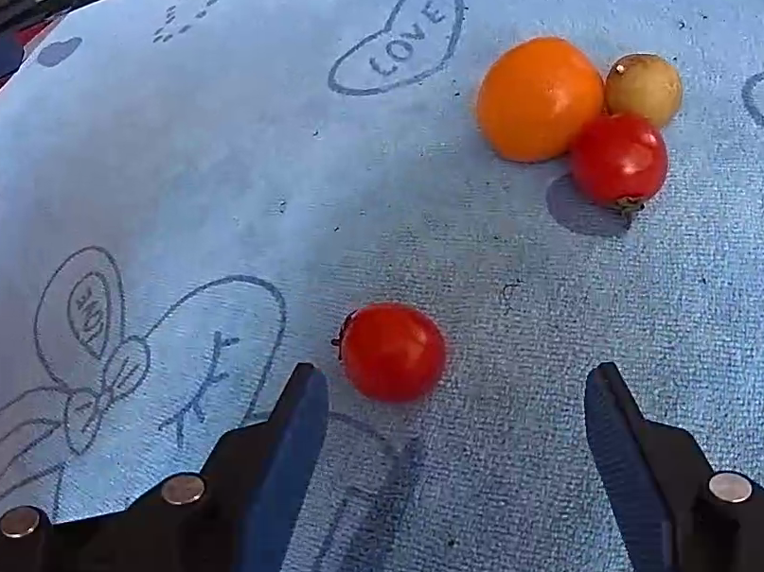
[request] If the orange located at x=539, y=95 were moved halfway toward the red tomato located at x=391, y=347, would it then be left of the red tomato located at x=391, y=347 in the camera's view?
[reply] no
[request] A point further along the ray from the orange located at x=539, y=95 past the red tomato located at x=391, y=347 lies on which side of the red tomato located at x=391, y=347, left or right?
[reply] left
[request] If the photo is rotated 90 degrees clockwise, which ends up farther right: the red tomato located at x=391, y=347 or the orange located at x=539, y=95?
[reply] the orange
